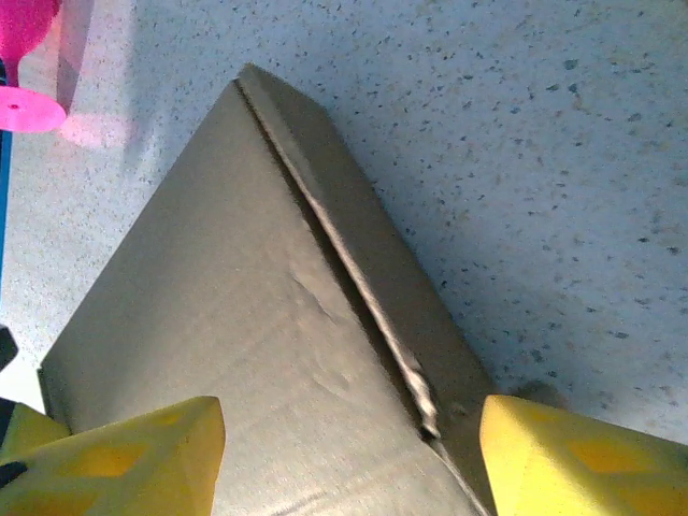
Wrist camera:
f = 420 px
distance from camera to the spot at (288,277) in centimeters?
=> 15.4 cm
Could you figure out which of the spot at (115,339) and the spot at (481,106) is farther away?
=> The spot at (115,339)
How far off is the spot at (548,166) from whoever took this picture in centimeters?
=> 15.2 cm
Which is at less depth: the spot at (601,120) or the spot at (120,335)?
=> The spot at (601,120)
Tell me the distance from the viewpoint to the spot at (653,364). Measure in centimeters.
=> 13.4 cm
